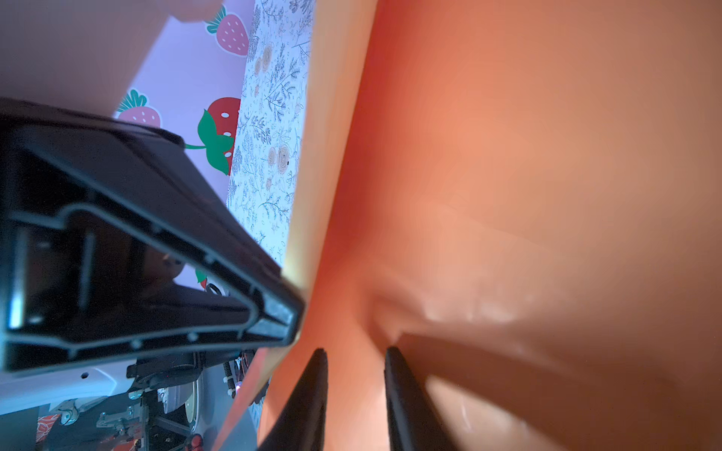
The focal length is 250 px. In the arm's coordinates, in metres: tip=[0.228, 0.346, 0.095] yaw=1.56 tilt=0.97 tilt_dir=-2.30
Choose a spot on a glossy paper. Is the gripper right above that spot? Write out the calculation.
Glossy paper: at (508, 156)
Spot straight below the gripper: (383, 355)
Offset right in the image ≈ 0.055 m
Offset up in the image ≈ 0.060 m
Image right, in the arm's axes = (cos(yaw), sin(yaw)) = (cos(1.56), sin(1.56)) = (0.011, 1.000)
Image up, in the arm's axes = (-sin(yaw), cos(yaw)) = (-1.000, 0.011)
Move = offset right × image right + offset up × image up = 0.055 × (0.011, 1.000) + 0.060 × (-1.000, 0.011) = (-0.059, 0.056) m
Target = tip + move = (0.228, 0.346) + (-0.059, 0.056) = (0.169, 0.402) m
Length of the move = √((-0.059)² + 0.056²) = 0.081 m
Lined up (within 0.02 m)? 0.081 ≥ 0.02, so no
